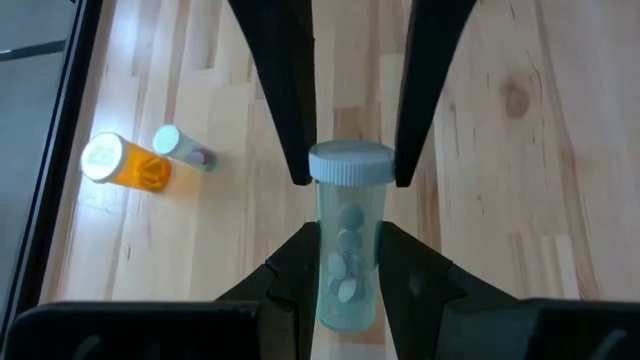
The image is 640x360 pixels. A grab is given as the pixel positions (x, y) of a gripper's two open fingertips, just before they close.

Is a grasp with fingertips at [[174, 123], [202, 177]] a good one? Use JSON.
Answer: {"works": true}

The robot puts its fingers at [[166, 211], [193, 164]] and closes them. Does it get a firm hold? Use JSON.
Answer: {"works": false, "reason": "finger_hits_object"}

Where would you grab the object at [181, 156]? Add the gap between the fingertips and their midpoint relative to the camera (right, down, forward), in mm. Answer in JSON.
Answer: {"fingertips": [[176, 173], [200, 127]], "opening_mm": 49, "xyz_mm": [-125, -30, 302]}

